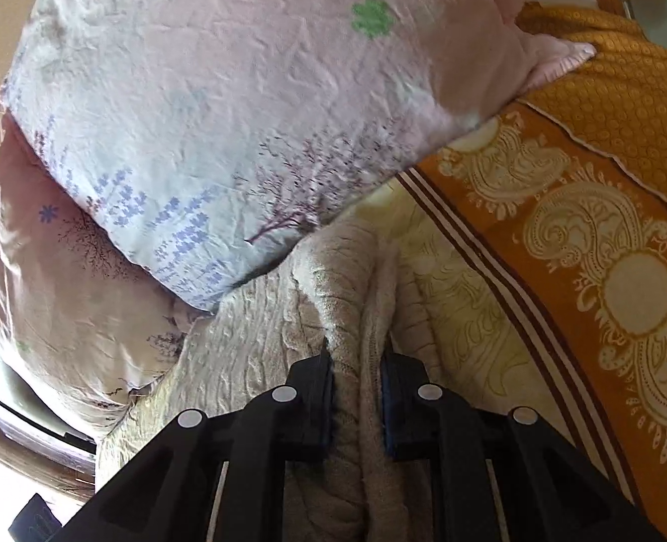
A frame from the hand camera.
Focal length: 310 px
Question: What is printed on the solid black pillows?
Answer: The pillows aren't solid black; they are pale pink and bluish with a floral print.

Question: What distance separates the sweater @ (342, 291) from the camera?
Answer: 0.132 m

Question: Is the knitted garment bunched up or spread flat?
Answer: The knitted garment is bunched up between the gripper's jaws.

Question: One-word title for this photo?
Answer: Laundry

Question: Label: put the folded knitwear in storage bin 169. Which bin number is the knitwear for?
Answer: The knitwear goes in storage bin 169.

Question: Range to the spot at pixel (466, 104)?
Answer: 0.168 m

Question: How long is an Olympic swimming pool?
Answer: An Olympic swimming pool is 50 metres long.

